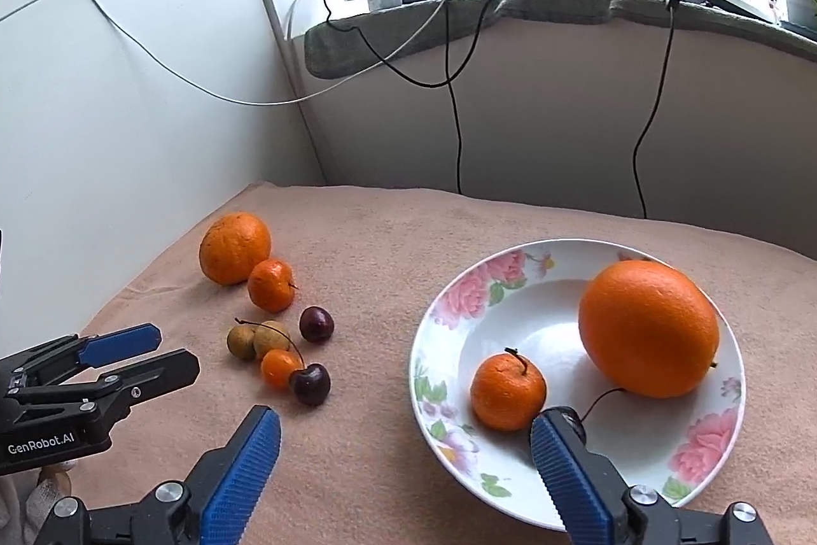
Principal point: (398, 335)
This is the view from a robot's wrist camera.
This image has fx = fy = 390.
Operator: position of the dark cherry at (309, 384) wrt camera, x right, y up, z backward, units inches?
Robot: [-2.1, -1.7, -8.7]
